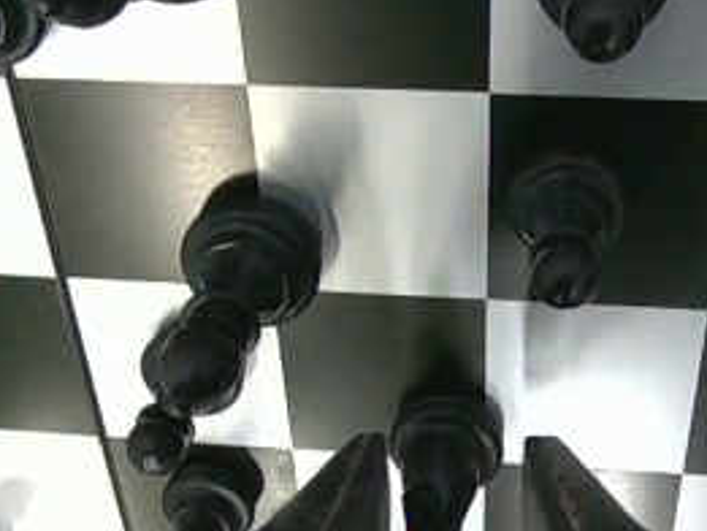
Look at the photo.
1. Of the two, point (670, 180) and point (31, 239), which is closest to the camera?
point (670, 180)
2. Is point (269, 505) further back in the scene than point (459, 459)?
yes
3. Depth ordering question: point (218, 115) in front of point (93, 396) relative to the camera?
yes
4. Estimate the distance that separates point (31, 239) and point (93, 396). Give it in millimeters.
30
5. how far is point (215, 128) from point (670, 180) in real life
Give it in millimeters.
61
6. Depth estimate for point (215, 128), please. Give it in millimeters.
146
